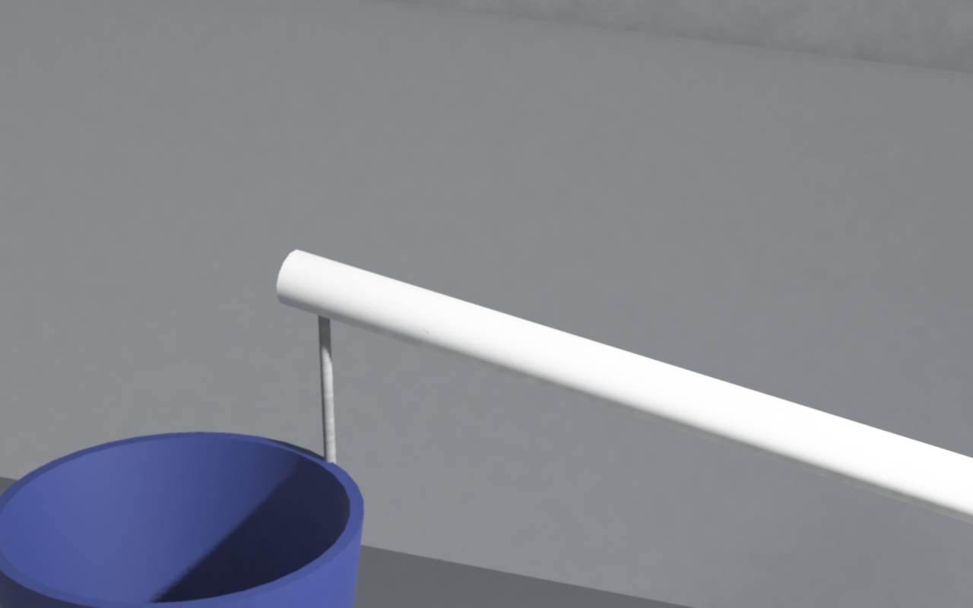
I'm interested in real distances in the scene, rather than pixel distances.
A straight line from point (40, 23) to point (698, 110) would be 1.21 m long.
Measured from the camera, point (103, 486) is 0.58 m away.
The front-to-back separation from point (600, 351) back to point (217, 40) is 3.71 m.
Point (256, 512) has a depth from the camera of 0.58 m.
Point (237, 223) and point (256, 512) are 2.88 m apart.
